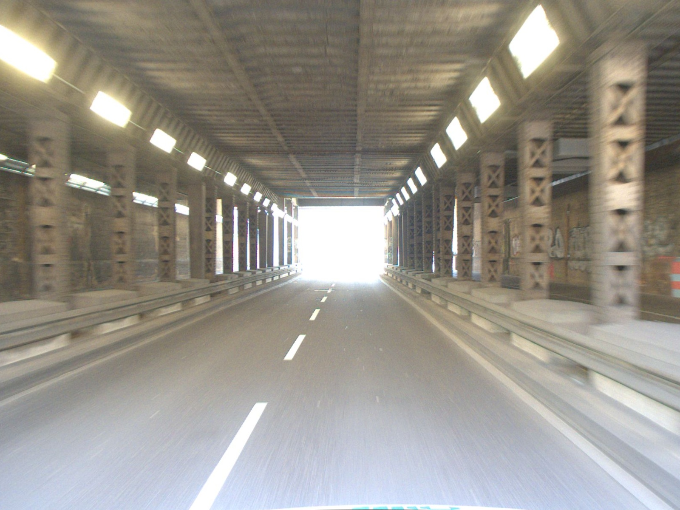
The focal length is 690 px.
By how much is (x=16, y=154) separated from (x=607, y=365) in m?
20.9

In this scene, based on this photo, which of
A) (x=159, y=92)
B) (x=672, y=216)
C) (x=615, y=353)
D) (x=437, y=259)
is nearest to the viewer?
(x=615, y=353)

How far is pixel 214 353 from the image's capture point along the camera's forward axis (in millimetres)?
10820

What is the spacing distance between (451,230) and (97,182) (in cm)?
1510

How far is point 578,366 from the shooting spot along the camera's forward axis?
8000mm

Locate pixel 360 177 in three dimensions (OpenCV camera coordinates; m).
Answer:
(0.91, -3.25, 29.92)

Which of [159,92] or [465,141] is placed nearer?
[159,92]

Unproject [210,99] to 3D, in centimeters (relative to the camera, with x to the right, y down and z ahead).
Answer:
(-282, -324, 1513)

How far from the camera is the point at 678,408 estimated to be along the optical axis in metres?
5.14

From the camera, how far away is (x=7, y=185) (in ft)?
72.6

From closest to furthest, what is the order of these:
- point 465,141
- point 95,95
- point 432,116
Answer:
1. point 95,95
2. point 465,141
3. point 432,116

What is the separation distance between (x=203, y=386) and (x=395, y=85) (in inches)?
314

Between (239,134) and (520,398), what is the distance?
537 inches

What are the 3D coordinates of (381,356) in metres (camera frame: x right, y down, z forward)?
(0.62, 1.45, 10.25)

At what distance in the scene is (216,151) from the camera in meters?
22.1

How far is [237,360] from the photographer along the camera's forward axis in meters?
10.1

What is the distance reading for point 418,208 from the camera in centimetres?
3006

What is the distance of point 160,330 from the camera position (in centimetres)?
1391

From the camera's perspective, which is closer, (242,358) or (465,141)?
(242,358)

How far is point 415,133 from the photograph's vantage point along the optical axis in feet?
62.8

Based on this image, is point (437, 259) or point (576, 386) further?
point (437, 259)

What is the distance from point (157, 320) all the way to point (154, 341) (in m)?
1.80

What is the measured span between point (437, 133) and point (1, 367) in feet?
43.9
